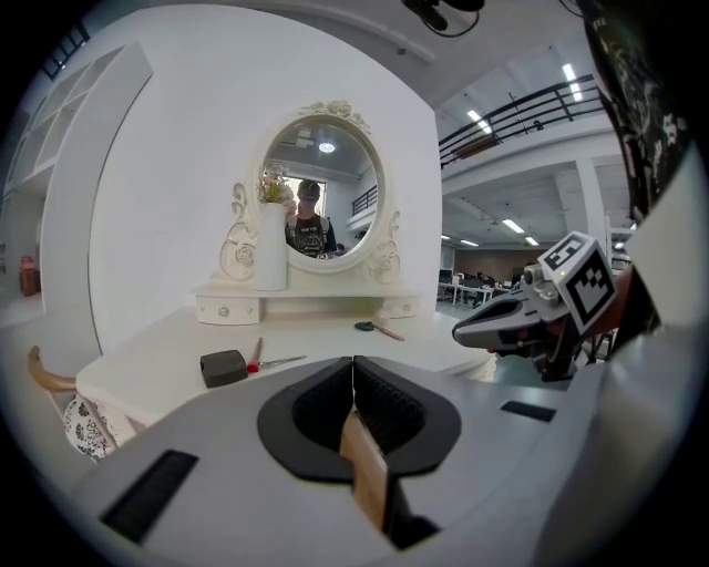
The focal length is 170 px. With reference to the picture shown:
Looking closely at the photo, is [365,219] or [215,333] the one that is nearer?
[215,333]

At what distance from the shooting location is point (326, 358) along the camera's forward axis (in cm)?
29.9

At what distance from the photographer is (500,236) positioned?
4369 millimetres

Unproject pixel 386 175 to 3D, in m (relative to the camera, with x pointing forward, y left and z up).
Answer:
(0.628, -0.140, 0.435)

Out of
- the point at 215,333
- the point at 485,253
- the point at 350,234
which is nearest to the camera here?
the point at 215,333

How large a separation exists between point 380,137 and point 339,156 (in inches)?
8.54

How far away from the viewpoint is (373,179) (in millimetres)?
653

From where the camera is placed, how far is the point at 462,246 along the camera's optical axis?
202.65 inches

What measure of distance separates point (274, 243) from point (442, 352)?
0.504 m

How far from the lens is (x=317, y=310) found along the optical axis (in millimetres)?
580

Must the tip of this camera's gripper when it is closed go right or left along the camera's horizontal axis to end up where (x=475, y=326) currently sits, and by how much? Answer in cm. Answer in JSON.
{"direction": "right", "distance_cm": 13.6}

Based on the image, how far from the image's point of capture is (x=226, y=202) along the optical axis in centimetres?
43.0

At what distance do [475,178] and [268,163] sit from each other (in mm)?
3241

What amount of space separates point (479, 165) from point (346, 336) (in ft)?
10.990

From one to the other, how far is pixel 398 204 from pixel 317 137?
1.409 ft

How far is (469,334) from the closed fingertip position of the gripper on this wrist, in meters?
0.139

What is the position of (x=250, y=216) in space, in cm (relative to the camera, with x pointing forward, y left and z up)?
(45.5, 31.5, 19.5)

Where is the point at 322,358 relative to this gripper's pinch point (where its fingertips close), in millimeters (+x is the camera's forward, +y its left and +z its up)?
(188, 64, -97)

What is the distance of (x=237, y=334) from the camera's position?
332mm

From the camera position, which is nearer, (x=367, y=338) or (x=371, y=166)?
(x=367, y=338)

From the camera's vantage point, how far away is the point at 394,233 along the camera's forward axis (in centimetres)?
67.7

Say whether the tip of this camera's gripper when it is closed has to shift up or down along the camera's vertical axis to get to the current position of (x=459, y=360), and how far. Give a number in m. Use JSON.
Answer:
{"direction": "down", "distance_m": 0.123}

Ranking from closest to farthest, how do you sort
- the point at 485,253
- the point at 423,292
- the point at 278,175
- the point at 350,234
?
the point at 278,175, the point at 350,234, the point at 423,292, the point at 485,253

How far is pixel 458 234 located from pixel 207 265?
6.075 metres

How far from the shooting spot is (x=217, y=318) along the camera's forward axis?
354mm

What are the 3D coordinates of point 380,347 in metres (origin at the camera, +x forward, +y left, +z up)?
(0.361, -0.063, -0.155)

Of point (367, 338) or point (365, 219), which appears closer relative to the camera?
point (367, 338)
